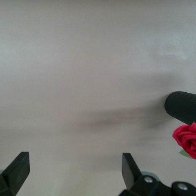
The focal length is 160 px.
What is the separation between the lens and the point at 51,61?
1.769ft

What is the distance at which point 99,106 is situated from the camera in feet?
1.899

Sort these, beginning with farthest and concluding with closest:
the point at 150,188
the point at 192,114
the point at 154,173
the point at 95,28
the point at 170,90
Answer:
the point at 154,173 → the point at 170,90 → the point at 95,28 → the point at 192,114 → the point at 150,188

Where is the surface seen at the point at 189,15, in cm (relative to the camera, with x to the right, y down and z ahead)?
(30.4, -27.8, 54.5)

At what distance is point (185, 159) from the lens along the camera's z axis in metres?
0.639

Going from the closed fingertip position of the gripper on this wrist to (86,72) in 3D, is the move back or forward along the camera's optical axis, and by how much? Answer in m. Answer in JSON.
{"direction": "forward", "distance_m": 0.391}

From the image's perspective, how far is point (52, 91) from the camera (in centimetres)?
55.7

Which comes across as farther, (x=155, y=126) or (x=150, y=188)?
(x=155, y=126)

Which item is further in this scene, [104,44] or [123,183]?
[123,183]

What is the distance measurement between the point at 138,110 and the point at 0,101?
0.503m

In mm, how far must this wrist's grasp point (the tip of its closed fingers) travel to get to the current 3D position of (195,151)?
186

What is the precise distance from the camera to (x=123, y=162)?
143 mm

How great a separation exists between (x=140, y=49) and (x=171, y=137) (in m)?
0.352

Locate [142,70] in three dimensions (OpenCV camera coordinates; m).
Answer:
(0.155, -0.096, 0.567)

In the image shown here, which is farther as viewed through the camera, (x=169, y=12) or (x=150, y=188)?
(x=169, y=12)

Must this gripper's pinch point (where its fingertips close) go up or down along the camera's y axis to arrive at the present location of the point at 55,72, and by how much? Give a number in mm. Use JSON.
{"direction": "up", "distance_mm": 149}

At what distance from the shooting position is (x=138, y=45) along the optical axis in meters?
0.551

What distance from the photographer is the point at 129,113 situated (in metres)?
0.591

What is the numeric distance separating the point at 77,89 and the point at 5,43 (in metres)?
0.292

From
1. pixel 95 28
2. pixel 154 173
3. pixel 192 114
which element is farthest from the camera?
pixel 154 173

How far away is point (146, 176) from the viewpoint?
0.374 feet

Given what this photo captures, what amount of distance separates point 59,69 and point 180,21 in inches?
17.31

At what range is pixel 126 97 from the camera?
1.903 ft

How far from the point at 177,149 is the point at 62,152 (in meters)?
0.447

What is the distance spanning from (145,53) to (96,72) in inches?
7.20

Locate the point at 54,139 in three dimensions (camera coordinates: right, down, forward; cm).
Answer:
(-16.5, 15.8, 59.0)

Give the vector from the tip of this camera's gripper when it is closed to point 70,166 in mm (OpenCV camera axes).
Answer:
(-86, 211, 452)
